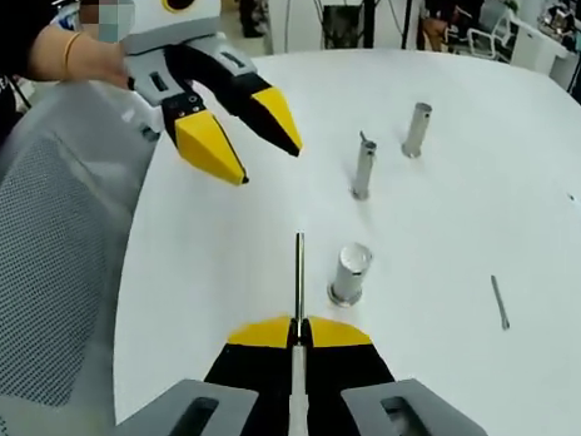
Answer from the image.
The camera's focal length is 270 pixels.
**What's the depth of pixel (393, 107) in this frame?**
Roughly 34 cm

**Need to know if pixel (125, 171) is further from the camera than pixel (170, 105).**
Yes

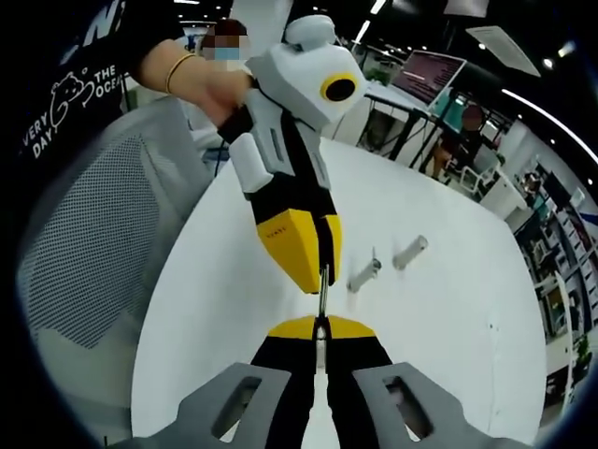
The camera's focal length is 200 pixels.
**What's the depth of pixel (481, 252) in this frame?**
Roughly 39 cm

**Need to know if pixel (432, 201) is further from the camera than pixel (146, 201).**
Yes

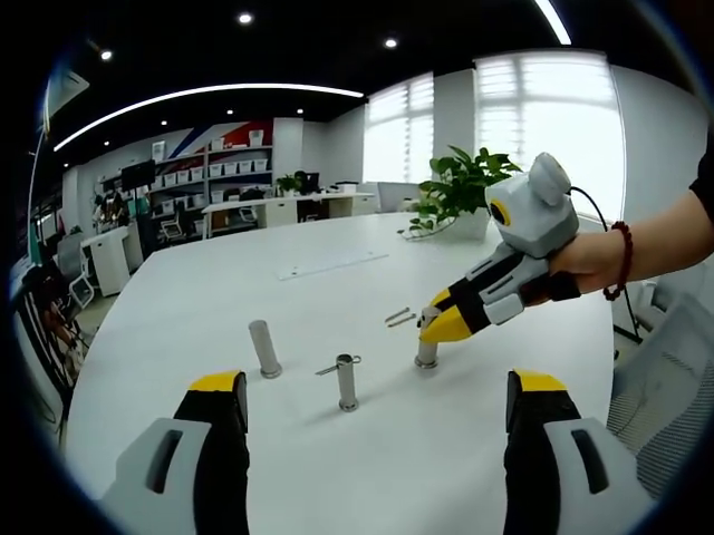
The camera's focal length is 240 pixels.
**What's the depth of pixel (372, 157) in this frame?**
Roughly 415 cm

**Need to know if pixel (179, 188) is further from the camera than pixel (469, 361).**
Yes

